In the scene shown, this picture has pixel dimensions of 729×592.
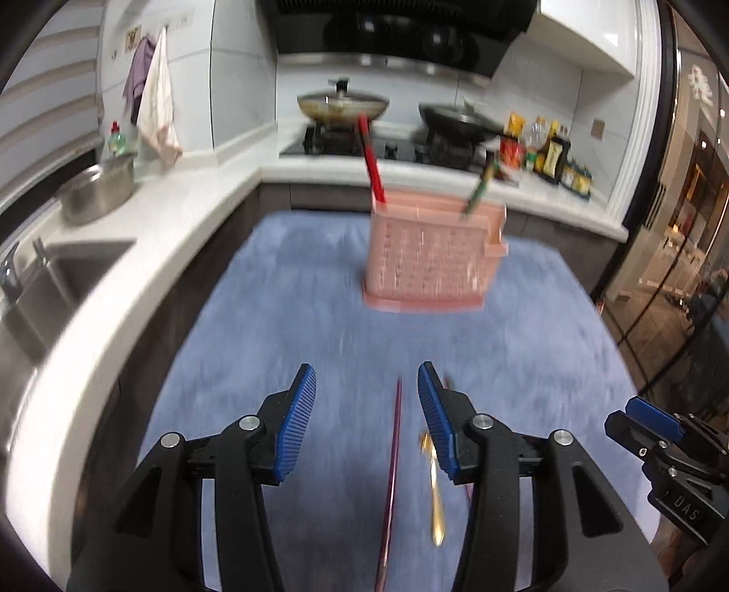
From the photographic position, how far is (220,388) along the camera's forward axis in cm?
27.3

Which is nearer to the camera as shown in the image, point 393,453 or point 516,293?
point 393,453

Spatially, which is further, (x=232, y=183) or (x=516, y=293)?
(x=232, y=183)

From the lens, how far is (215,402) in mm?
259

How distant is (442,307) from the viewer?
390 mm

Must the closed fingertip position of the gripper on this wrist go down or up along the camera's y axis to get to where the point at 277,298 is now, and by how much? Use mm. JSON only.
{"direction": "up", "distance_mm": 31}

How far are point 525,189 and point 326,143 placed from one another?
0.67 m

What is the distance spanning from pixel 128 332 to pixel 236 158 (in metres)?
0.66

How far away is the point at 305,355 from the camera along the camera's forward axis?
319 millimetres

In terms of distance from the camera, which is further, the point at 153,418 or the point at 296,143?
the point at 296,143

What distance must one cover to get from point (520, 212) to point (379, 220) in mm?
646

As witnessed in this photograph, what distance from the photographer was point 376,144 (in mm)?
901

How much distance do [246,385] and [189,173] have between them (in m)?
0.67

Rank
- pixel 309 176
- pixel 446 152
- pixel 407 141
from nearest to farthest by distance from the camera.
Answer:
1. pixel 309 176
2. pixel 446 152
3. pixel 407 141

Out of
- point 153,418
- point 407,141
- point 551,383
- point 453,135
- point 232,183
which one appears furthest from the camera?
point 407,141

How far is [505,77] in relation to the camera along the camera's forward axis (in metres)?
0.85

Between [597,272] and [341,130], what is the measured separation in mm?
1152

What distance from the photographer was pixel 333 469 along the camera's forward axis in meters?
0.23

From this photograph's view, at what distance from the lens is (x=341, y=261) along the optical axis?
456mm

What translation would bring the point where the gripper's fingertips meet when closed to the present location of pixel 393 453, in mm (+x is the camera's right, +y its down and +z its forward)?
(28, 119, 112)

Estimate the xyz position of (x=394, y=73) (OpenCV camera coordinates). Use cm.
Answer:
(12.2, -93.6, 90.1)

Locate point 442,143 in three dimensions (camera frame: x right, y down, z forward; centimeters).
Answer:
(27.6, -54.7, 87.3)

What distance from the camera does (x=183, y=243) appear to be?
0.37 metres

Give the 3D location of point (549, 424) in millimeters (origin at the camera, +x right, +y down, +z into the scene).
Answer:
(225, 158, 263)

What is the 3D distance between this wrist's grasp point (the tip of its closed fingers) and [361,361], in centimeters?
19.4

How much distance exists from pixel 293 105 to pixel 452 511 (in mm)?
1379

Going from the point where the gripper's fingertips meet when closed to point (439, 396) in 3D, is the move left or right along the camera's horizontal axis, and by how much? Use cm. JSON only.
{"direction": "right", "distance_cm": 2.6}
